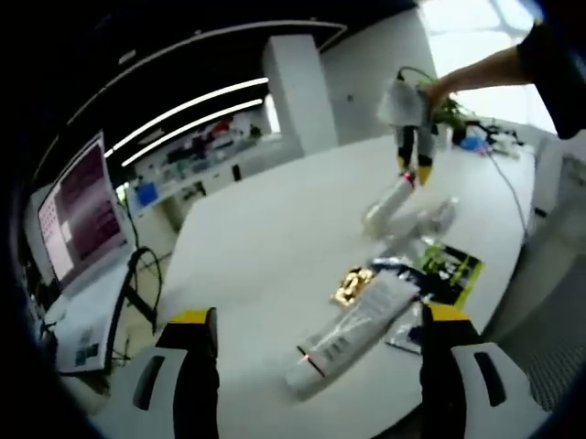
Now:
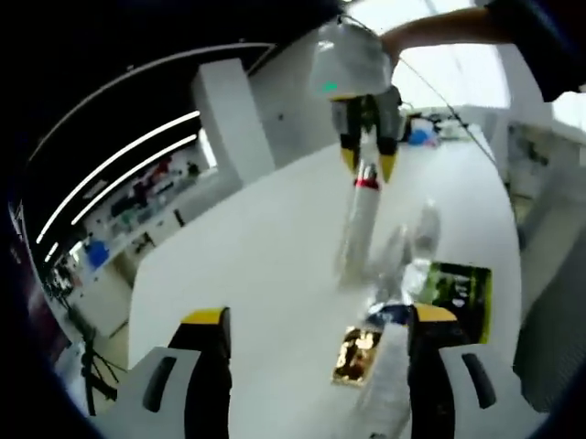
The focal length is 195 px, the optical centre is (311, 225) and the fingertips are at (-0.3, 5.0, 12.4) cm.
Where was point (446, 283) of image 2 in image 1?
[439, 258]
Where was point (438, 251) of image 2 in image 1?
[444, 236]
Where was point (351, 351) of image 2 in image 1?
[350, 281]
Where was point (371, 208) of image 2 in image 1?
[402, 197]
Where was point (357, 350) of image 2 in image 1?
[354, 280]
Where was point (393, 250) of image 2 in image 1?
[408, 224]
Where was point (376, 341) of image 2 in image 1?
[371, 278]
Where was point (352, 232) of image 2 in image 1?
[381, 207]
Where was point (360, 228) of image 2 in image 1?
[388, 207]
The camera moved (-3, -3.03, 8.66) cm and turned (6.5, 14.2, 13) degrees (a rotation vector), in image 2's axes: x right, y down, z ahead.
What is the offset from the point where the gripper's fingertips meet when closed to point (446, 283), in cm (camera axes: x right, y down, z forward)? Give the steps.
In image 1: (439, 258)
Lens distortion: too large to triangulate
Estimated depth ≈ 19.1 cm
Right of the camera ≈ 16.8 cm
Down from the camera ≈ 7.2 cm
Offset = (right, down, depth) - fingertips = (16.8, 7.2, 19.1) - (-0.3, 5.0, 12.4) = (17.1, 2.2, 6.7) cm
Between the fingers? no
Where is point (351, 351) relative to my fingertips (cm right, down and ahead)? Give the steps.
In image 1: (350, 281)
Lens distortion: too large to triangulate
Estimated depth ≈ 16.6 cm
Right of the camera ≈ 4.1 cm
Down from the camera ≈ 12.9 cm
Offset = (right, down, depth) - fingertips = (4.1, 12.9, 16.6) - (-0.3, 5.0, 12.4) = (4.4, 7.9, 4.2) cm
Between the fingers? no
